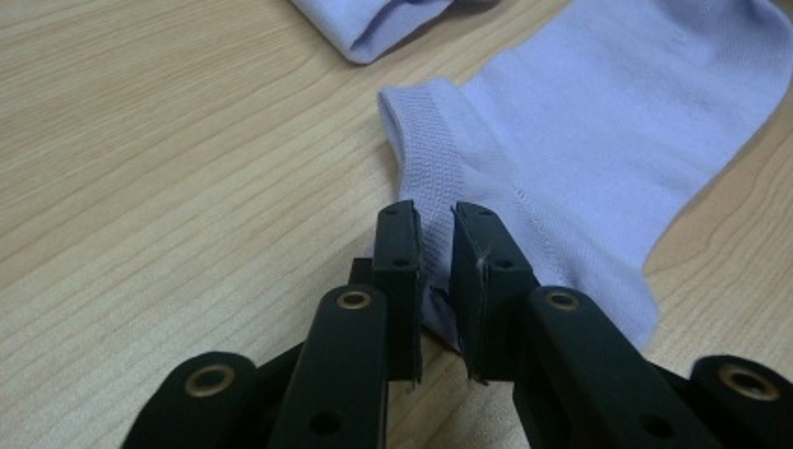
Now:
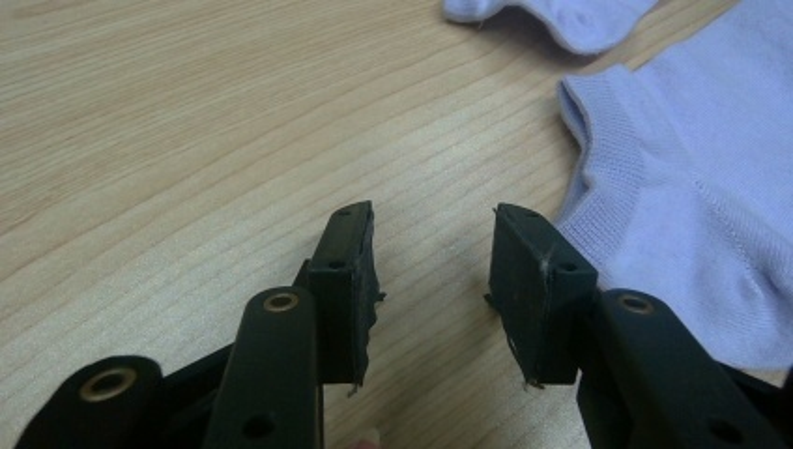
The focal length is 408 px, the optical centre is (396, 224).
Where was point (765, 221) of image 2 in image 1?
[589, 224]
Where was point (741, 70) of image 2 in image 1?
[570, 70]
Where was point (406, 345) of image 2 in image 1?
hidden
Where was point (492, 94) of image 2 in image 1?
[317, 124]
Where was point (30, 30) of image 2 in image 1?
out of view
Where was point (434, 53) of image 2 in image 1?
[258, 88]
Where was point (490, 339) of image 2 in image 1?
hidden
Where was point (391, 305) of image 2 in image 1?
hidden
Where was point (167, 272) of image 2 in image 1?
out of view
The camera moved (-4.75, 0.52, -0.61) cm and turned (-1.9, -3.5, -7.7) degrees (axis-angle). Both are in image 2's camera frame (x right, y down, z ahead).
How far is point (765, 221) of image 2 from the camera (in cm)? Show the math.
In image 1: (589, 224)
Lens distortion: small
With the camera's turn undone = (589, 224) rotated by (1.9, 3.5, 7.7) degrees = (619, 239)
Parallax in x = 619 - 765 = -146 px
Pixels from centre = 619 - 396 = 223 px
Depth = (focal length * move right - pixels from centre * move ahead) / parallax = (408 * (-4.75) - 223 * (-0.61)) / (-146) = (-1938 - (-136.03)) / (-146) = -1801.97 / (-146) = 12.3 cm
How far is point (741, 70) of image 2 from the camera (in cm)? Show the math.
In image 1: (570, 70)
Lens distortion: small
With the camera's turn undone = (570, 70) rotated by (1.9, 3.5, 7.7) degrees = (624, 77)
Parallax in x = 624 - 741 = -117 px
Pixels from centre = 624 - 396 = 228 px
Depth = (focal length * move right - pixels from centre * move ahead) / parallax = (408 * (-4.75) - 228 * (-0.61)) / (-117) = (-1938 - (-139.08)) / (-117) = -1798.92 / (-117) = 15.4 cm
